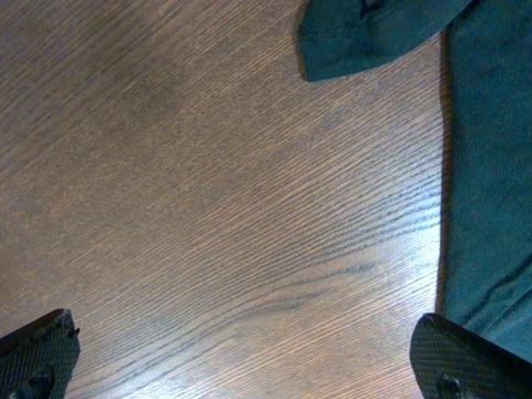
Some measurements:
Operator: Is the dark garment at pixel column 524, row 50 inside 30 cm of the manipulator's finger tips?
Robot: Yes.
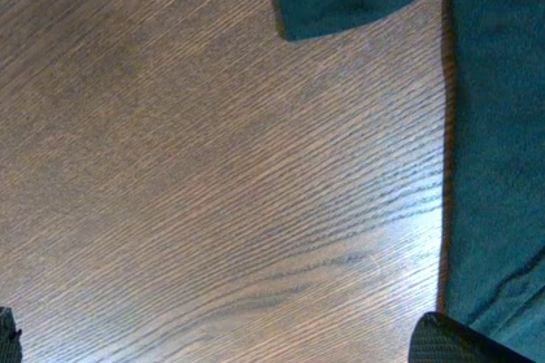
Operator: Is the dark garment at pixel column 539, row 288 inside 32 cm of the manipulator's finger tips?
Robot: Yes.
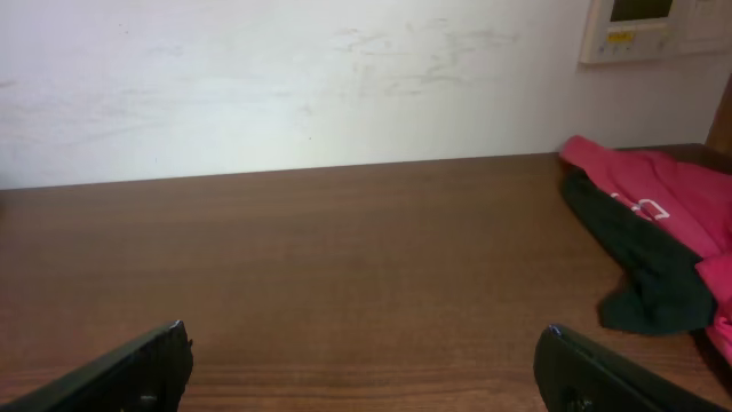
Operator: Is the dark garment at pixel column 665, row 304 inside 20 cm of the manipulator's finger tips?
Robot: No.
